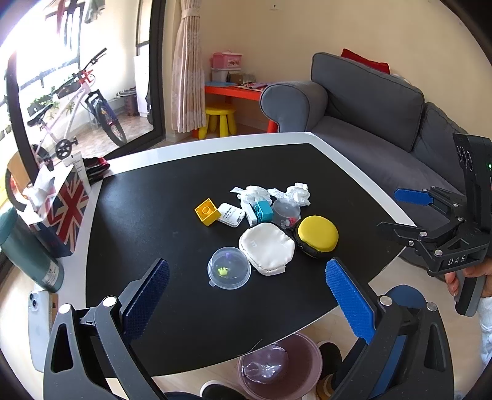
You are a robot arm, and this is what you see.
Operator: Determine whether the white pouch is narrower than 0.05 meters. (Y/N)
Robot: N
Operator: The white pouch or the yellow stool, which one's closer?
Robot: The white pouch
